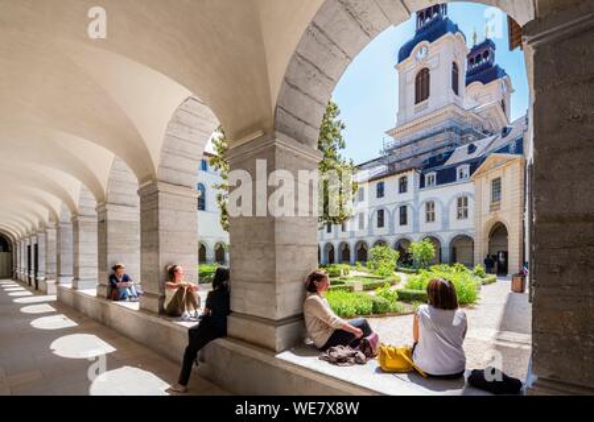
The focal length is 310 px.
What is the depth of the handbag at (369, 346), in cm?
326.0
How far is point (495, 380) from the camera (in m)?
2.318
